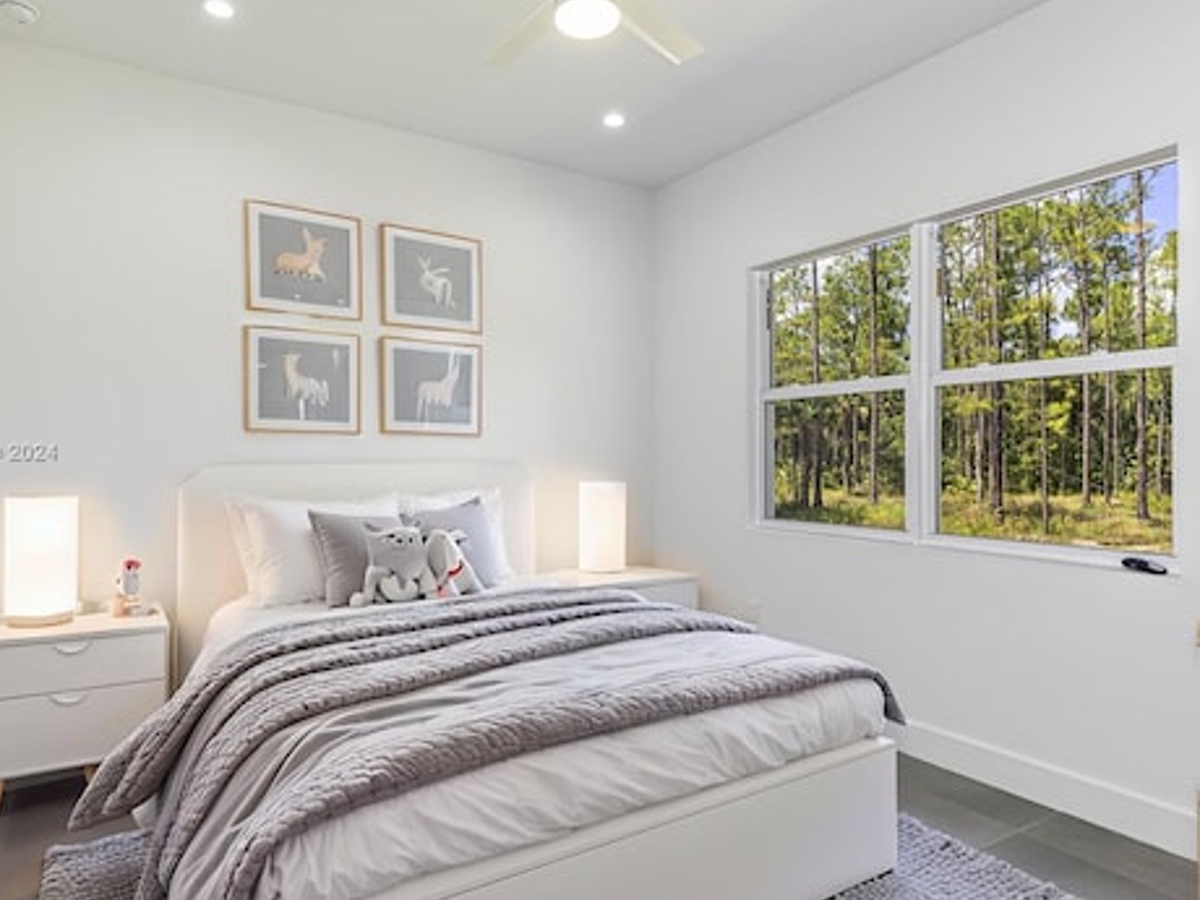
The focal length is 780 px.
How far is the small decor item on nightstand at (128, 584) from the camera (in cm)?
299.4
